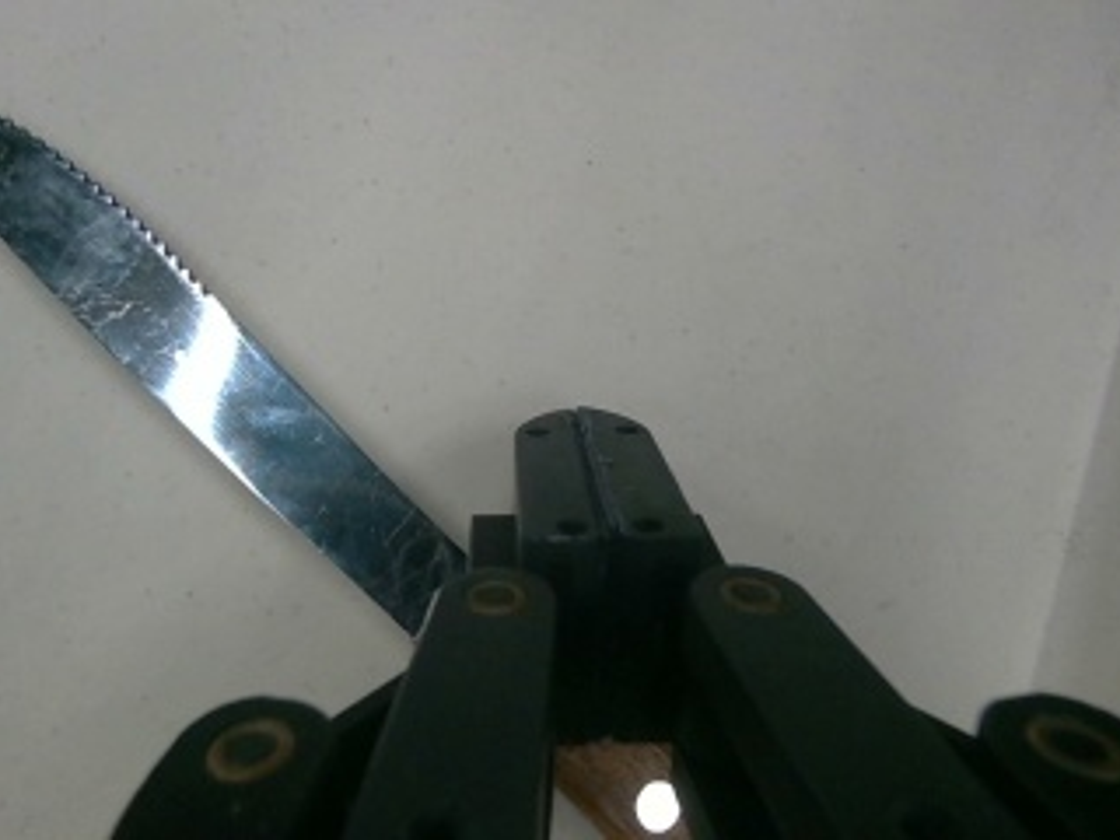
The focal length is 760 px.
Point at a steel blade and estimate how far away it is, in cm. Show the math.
Location: (110, 271)
Endpoints: (118, 359), (197, 280)
Span in pixels = sqrt((197 - 118)^2 + (359 - 280)^2) = 112 px
Real span: about 1.6 cm
Distance from the camera = focal length * real span / span in pixels = 760 * 1.6 / 112 = 10.9 cm
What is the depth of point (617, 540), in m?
0.076
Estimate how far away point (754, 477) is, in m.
0.123
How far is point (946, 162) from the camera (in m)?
0.142
